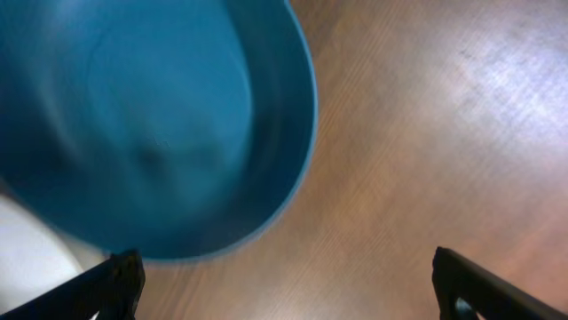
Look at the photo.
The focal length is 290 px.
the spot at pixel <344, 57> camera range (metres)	0.190
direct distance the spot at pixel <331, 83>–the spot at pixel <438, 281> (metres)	0.140
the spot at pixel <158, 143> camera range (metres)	0.215
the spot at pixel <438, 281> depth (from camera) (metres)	0.088
